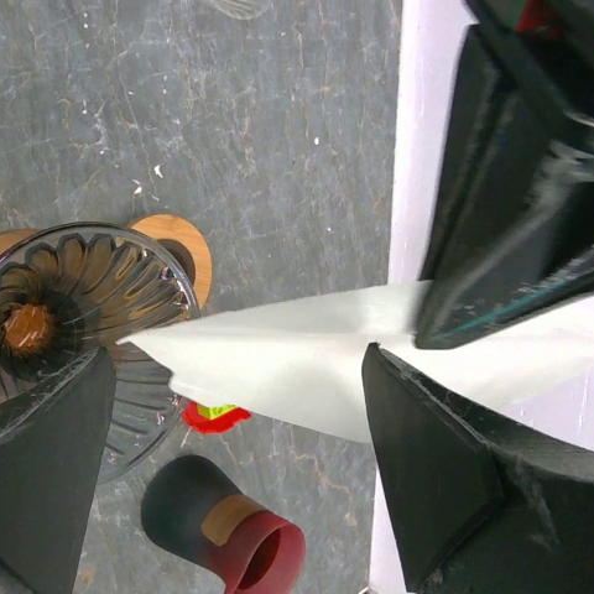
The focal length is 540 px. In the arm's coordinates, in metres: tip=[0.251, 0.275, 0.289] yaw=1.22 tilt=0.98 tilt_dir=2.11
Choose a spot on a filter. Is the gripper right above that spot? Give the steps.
Filter: pixel (297, 358)
Going straight down, the gripper lands at: (204, 348)
Gap right in the picture ≈ 0.022 m
Gap up in the picture ≈ -0.004 m
Picture right, in the arm's axes = (cos(yaw), sin(yaw)) = (cos(1.22), sin(1.22)) = (0.344, 0.939)
Picture up, in the arm's axes = (-sin(yaw), cos(yaw)) = (-0.939, 0.344)
Move = gap right × picture right + gap up × picture up = 0.022 × (0.344, 0.939) + (-0.004) × (-0.939, 0.344) = (0.011, 0.019) m
Target = tip + move = (0.251, 0.275) + (0.011, 0.019) = (0.262, 0.294) m
Distance to move = √(0.011² + 0.019²) = 0.022 m
Lined up (within 0.02 m)? 0.022 ≥ 0.02, so no
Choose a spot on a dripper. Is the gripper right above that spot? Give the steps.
Dripper: pixel (55, 314)
Going straight down, the gripper lands at: (204, 348)
Gap right in the picture ≈ 0.012 m, after correcting for the viewing angle (in raw pixels, the point is left of the landing spot)
Gap up in the picture ≈ -0.014 m, after correcting for the viewing angle (in raw pixels, the point is above the landing spot)
Picture right, in the arm's axes = (cos(yaw), sin(yaw)) = (cos(1.22), sin(1.22)) = (0.344, 0.939)
Picture up, in the arm's axes = (-sin(yaw), cos(yaw)) = (-0.939, 0.344)
Move = gap right × picture right + gap up × picture up = 0.012 × (0.344, 0.939) + (-0.014) × (-0.939, 0.344) = (0.017, 0.006) m
Target = tip + move = (0.251, 0.275) + (0.017, 0.006) = (0.268, 0.281) m
Distance to move = √(0.017² + 0.006²) = 0.018 m
Lined up (within 0.02 m)? 0.018 < 0.02, so yes
